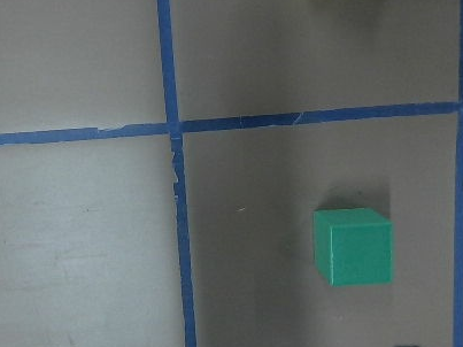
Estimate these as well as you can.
If the green block @ (353, 239) were nudged toward the picture's centre line, which way would it travel, left or right?
[1] left
[2] right
[1] left
Turn this picture through a full turn: is the green block @ (353, 239) then on the right or left of it?
[1] left
[2] right
[2] right
